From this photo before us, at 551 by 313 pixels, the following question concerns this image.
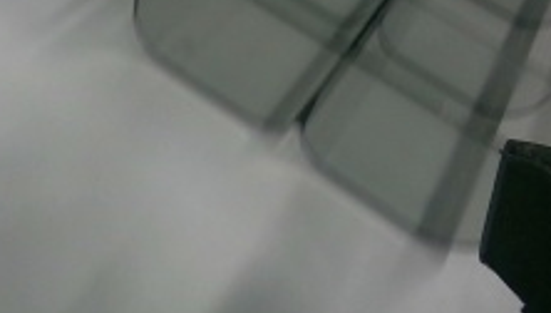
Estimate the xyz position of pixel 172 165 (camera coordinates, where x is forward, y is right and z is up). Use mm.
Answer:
(153, -30, -3)

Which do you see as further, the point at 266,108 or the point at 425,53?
the point at 425,53

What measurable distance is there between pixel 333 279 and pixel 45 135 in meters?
0.089

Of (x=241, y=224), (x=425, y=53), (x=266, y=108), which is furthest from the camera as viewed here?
(x=425, y=53)

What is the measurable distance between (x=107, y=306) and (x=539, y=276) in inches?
3.56

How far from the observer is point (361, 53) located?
0.198 meters

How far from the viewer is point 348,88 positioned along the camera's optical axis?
0.617ft

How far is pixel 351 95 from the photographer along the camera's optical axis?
187 millimetres

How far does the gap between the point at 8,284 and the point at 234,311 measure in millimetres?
56

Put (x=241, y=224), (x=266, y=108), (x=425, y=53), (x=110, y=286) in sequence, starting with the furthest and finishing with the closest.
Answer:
(x=425, y=53), (x=266, y=108), (x=241, y=224), (x=110, y=286)

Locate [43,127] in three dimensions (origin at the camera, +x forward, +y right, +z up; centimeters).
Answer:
(14.5, -6.6, 0.8)

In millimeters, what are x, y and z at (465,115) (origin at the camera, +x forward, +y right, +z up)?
(198, 64, 14)

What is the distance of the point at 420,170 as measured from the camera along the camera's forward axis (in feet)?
0.588

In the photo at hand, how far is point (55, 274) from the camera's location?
0.127 meters

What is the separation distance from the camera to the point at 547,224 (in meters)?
0.086

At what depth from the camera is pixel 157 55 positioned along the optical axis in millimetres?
171

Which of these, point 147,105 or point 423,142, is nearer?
point 147,105

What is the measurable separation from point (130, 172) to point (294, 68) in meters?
0.070

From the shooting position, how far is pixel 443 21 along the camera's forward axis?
223 mm

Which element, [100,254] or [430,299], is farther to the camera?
[430,299]

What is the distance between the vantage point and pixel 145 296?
0.432 ft

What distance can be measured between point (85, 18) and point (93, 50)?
14mm

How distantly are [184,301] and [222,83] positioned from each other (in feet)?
0.236
